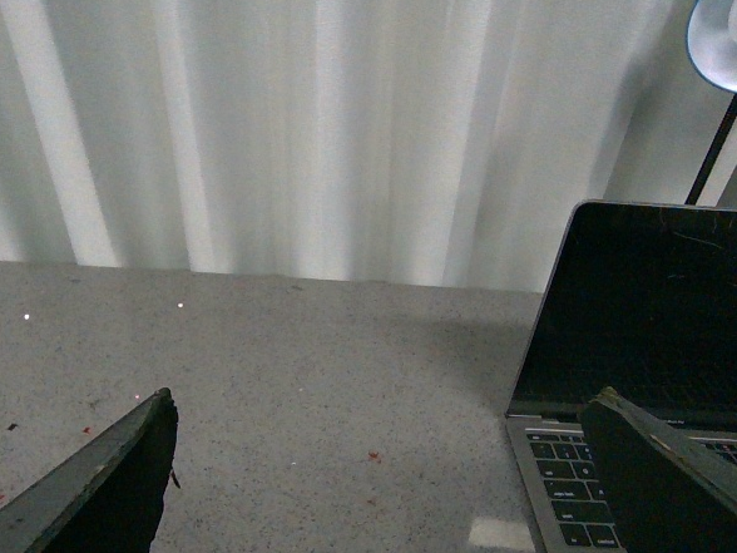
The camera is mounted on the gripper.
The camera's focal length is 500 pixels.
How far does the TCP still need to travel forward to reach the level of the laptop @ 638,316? 23.5cm
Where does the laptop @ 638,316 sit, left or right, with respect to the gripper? right
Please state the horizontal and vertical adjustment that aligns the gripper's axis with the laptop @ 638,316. 21.5cm right and 12.3cm down
